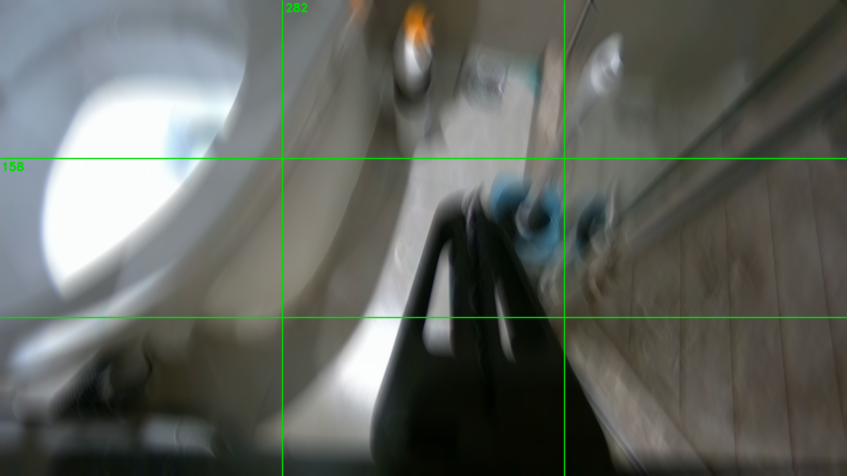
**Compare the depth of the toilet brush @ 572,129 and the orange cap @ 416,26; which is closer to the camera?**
The toilet brush.

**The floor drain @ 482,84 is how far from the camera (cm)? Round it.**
Roughly 89 cm.

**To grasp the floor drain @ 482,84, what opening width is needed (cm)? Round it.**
Roughly 10 cm.

